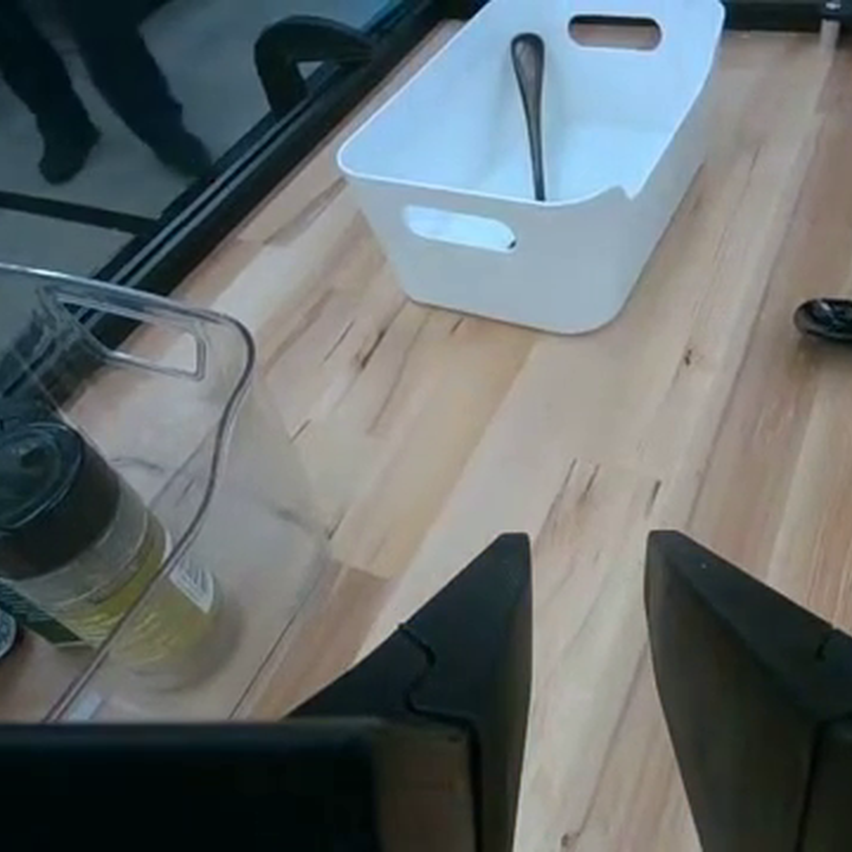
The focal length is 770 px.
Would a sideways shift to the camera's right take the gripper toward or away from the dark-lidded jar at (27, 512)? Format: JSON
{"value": "away from"}

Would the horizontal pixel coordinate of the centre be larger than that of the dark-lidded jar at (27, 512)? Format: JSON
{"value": "yes"}

